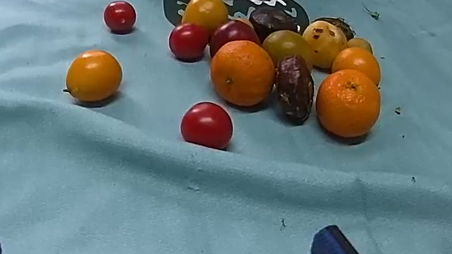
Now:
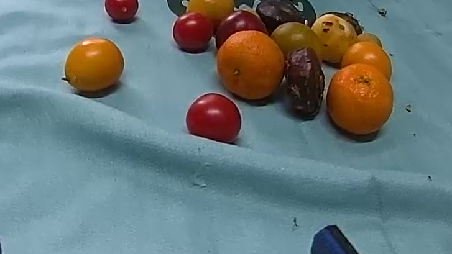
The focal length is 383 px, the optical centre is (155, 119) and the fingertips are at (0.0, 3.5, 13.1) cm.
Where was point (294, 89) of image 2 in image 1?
[283, 96]
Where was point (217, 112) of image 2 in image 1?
[210, 120]
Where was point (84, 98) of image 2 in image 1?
[84, 108]
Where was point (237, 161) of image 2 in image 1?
[227, 166]
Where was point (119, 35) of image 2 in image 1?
[118, 46]
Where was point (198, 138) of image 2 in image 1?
[192, 145]
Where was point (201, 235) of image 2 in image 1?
[195, 236]
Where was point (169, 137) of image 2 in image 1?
[164, 144]
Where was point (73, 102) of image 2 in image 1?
[75, 112]
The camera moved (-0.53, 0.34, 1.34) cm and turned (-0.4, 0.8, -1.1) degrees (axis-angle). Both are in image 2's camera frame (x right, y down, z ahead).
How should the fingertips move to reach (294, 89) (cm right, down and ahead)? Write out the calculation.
Same point in image 1: (283, 96)
Lens distortion: too large to triangulate
Estimated depth ~ 22.1 cm
Right of the camera ~ 8.4 cm
Down from the camera ~ -1.8 cm
Offset = (right, down, depth) - fingertips = (8.4, -1.8, 22.1) - (0.0, 3.5, 13.1) = (8.4, -5.3, 9.0) cm
Would the fingertips close on that exact spot? no
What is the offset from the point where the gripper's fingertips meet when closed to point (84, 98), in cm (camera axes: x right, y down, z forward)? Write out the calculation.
Same point in image 1: (84, 108)
Lens distortion: small
Corrected for the turn = (84, 108) rotated by (0.4, -0.8, 1.1) degrees = (79, 104)
Disparity in y = 104 - 98 = 6 px, too small to triangulate
Estimated depth ~ 22.8 cm
Right of the camera = (x - centre x) * depth / focal length = (84 - 155) * 22.8 / 383 = -4.2 cm
Down from the camera = (y - centre y) * depth / focal length = (98 - 119) * 22.8 / 383 = -1.3 cm
Offset = (right, down, depth) - fingertips = (-4.2, -1.3, 22.8) - (0.0, 3.5, 13.1) = (-4.2, -4.8, 9.7) cm
Would the fingertips close on that exact spot? no
